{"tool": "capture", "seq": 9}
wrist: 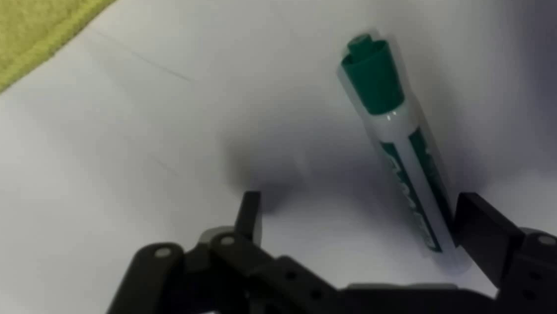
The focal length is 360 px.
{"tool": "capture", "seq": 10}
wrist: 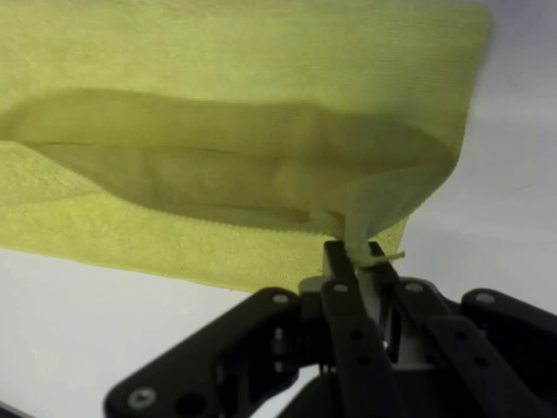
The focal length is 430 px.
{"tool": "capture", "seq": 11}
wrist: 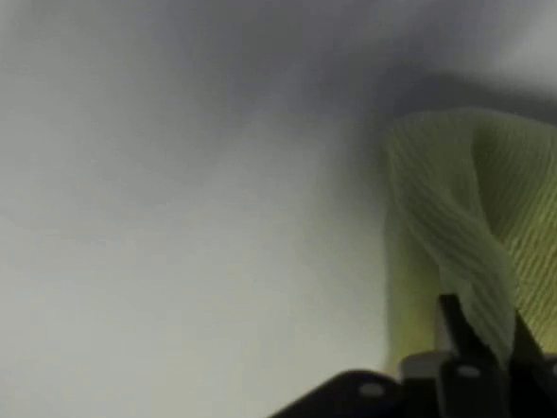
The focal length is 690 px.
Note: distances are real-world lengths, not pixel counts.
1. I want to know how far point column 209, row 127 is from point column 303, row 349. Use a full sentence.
The Euclidean distance from point column 209, row 127 to point column 303, row 349 measures 0.079m.
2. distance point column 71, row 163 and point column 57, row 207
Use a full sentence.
Measured point to point, point column 71, row 163 and point column 57, row 207 are 0.015m apart.
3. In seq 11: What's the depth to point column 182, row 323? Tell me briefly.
The camera is separated from point column 182, row 323 by 0.218m.
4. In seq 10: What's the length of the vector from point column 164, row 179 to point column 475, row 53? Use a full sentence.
The Euclidean distance from point column 164, row 179 to point column 475, row 53 measures 0.175m.
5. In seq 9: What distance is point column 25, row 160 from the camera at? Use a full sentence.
Seen from the camera, point column 25, row 160 lies at a depth of 0.156m.
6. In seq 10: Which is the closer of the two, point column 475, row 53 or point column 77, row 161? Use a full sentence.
Of point column 475, row 53 and point column 77, row 161, the lower depth value goes to point column 475, row 53.
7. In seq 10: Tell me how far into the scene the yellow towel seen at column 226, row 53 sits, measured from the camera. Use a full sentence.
The estimated depth of the yellow towel seen at column 226, row 53 from the camera is 0.220m.
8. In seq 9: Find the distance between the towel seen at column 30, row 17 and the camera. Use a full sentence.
The towel seen at column 30, row 17 has a depth from the camera of 0.131m.
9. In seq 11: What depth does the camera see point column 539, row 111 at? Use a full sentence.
From where the picture was taken, point column 539, row 111 is about 0.181m away.
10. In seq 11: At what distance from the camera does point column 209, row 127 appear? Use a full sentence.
The estimated depth of point column 209, row 127 from the camera is 0.187m.
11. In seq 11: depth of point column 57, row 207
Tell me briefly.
Measured from the camera, point column 57, row 207 is 0.201m away.
